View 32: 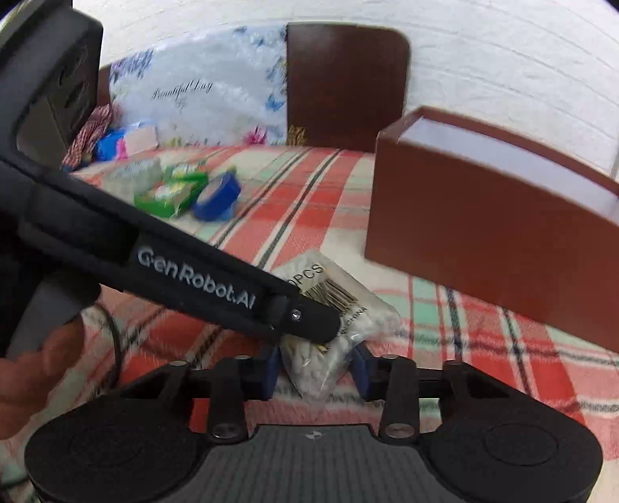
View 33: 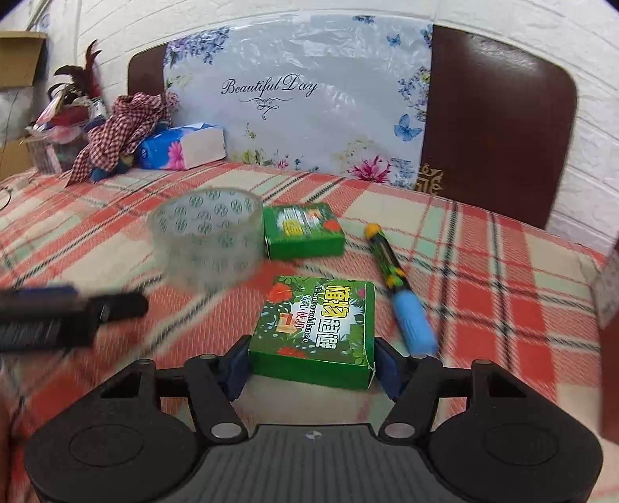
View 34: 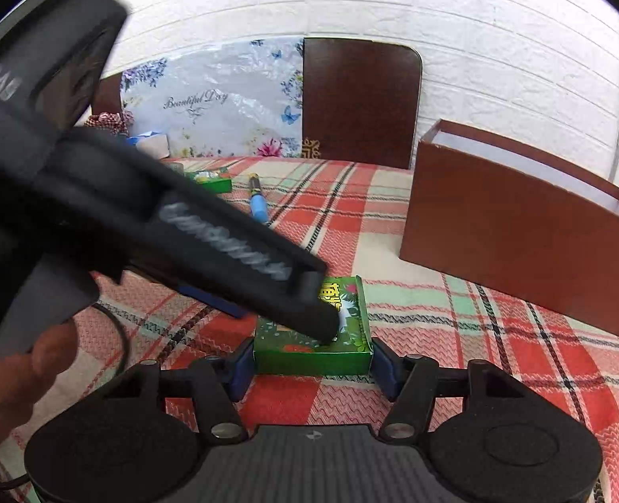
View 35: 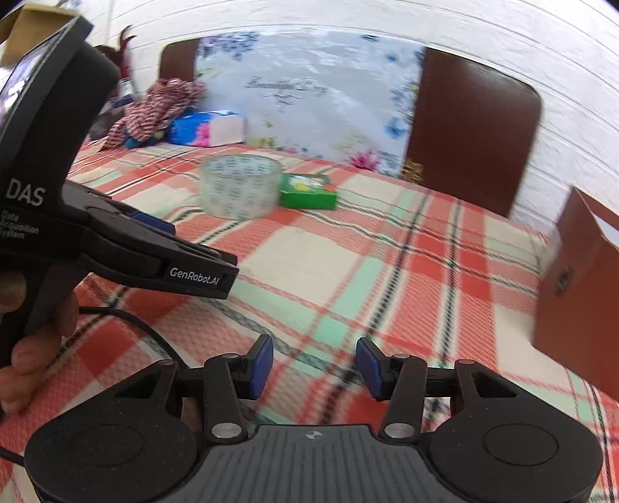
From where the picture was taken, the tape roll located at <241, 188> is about 10.4 inches away.
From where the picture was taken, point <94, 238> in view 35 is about 3.3 inches away.
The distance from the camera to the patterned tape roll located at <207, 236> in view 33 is 6.8 inches.
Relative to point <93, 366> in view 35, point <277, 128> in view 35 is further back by 16.1 inches.
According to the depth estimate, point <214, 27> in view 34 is 18.3 inches from the camera.
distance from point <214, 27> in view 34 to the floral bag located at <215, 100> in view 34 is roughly 6.9 inches
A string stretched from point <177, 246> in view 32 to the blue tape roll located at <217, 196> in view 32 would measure 8.9 inches.
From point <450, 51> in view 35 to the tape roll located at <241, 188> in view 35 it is 16.2 inches.
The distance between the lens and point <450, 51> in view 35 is 14.3 inches.
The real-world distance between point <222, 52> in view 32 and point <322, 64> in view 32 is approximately 7.8 inches.
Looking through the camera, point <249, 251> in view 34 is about 2.5 inches away.
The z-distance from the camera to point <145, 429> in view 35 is 1.9 inches.
